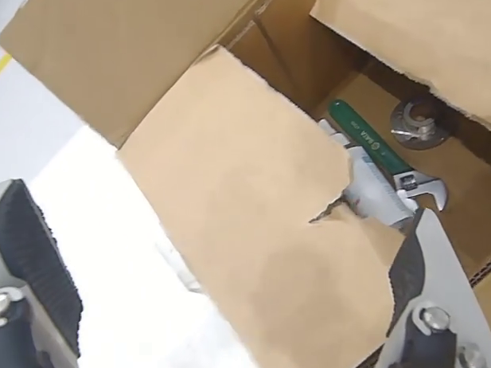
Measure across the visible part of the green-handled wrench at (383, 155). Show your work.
Real span ≈ 14.6 cm
Edges: (329, 111), (445, 205)
Span in the image = sqrt((445 - 329)^2 + (205 - 111)^2) = 149 px
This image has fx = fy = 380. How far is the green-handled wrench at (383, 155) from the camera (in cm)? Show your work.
Depth = focal length * real span / span in the image = 380 * 14.6 / 149 = 37.2 cm
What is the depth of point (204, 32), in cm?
30.0
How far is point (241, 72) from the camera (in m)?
0.28
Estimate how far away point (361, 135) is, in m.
0.38
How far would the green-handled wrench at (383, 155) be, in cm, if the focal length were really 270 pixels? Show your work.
Depth = focal length * real span / span in the image = 270 * 14.6 / 149 = 26.5 cm
